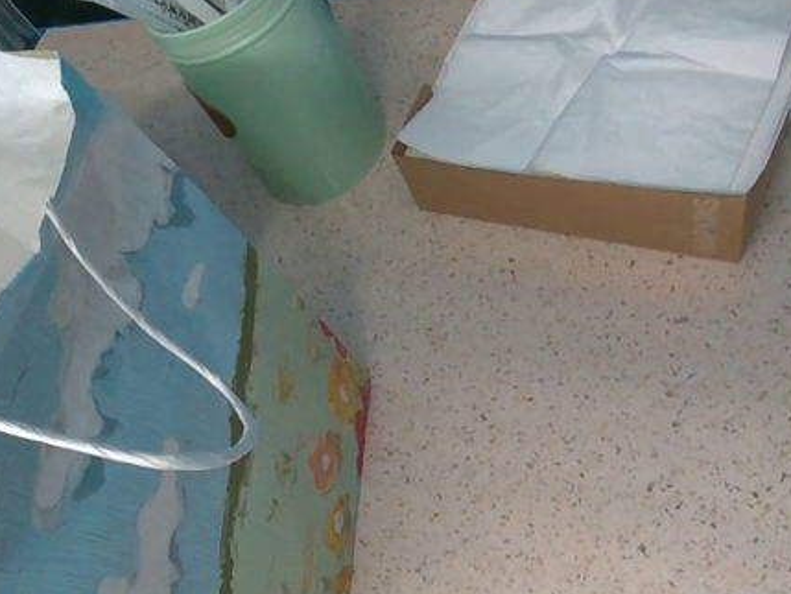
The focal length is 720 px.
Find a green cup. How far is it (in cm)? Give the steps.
Position in the image: (281, 80)
Edge pixels: (221, 128), (349, 50)
Size in the image = sqrt((349 - 221)^2 + (128 - 50)^2) = 150 px
Real size: about 9.8 cm
Depth = focal length * real size / size in the image = 720 * 9.8 / 150 = 47.0 cm
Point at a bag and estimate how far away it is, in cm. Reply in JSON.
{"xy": [91, 486], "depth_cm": 23.3}
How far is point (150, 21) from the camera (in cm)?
41.0
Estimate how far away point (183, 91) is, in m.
0.65
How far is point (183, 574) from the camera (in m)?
0.27
